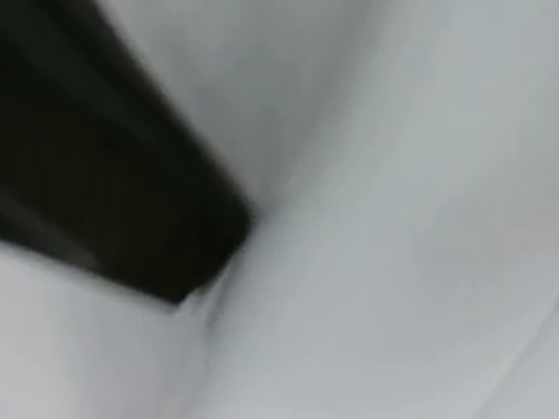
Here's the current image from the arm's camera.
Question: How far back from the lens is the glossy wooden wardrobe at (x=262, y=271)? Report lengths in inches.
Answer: No glossy wooden wardrobe in view, so I can't say.

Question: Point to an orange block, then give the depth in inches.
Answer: There isn't an orange block in this view.

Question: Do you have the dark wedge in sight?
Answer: Yes

